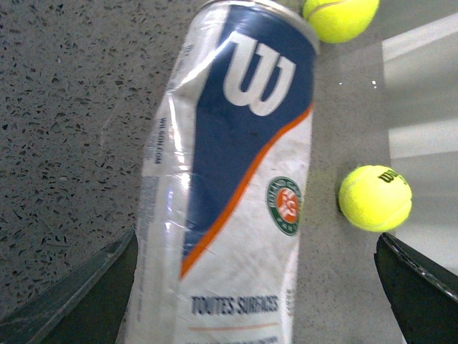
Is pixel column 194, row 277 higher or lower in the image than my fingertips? Lower.
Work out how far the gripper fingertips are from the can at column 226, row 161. 3.4 cm.
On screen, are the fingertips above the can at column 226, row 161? No.
